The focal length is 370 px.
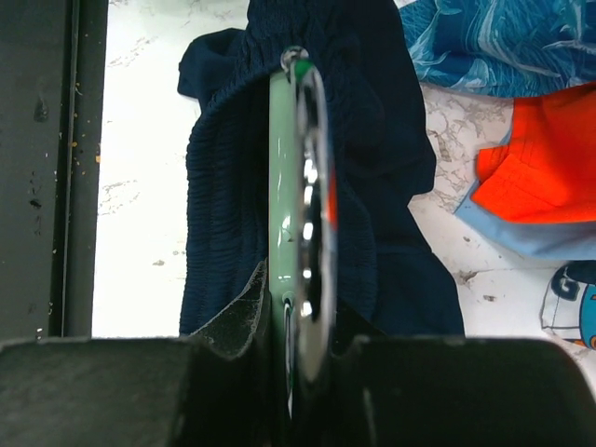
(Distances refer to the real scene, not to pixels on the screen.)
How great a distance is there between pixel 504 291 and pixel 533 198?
0.090 m

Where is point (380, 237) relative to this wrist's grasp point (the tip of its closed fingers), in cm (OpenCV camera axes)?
(6.8, -1.0, 13.9)

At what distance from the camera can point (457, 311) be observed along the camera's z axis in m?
0.308

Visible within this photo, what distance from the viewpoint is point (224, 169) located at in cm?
18.3

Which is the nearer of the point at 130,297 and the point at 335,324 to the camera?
the point at 335,324

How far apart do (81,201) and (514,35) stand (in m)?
0.345

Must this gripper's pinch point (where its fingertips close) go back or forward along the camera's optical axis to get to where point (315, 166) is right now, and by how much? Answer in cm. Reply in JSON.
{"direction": "back", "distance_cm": 5.9}

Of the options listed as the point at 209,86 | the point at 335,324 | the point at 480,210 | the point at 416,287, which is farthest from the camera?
the point at 480,210

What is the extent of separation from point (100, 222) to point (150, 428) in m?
0.288

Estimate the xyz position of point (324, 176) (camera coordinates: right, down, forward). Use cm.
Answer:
(0.7, -1.2, 8.9)

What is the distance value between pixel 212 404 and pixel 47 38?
35.2 cm

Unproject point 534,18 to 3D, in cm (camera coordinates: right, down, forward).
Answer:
(16.2, -14.0, 24.5)

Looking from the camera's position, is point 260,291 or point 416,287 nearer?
point 260,291

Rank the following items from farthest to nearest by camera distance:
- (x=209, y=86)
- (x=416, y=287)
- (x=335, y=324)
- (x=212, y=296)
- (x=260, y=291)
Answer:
(x=416, y=287) → (x=209, y=86) → (x=212, y=296) → (x=260, y=291) → (x=335, y=324)

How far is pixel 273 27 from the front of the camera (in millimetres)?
130

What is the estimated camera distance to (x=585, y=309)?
0.318 metres

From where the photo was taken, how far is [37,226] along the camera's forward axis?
0.892ft

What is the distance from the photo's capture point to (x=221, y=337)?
79mm

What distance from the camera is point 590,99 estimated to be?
0.273m

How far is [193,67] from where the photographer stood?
28.1 centimetres

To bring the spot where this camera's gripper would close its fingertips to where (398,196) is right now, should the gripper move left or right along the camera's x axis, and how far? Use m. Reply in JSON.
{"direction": "right", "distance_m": 0.086}

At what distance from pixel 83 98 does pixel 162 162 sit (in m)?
0.083

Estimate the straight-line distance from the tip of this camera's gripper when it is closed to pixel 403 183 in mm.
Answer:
193

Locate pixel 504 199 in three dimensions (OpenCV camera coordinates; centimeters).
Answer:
(17.8, -2.1, 31.0)

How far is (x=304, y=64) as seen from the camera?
0.099m

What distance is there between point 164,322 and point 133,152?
13.8 cm

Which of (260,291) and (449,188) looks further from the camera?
(449,188)
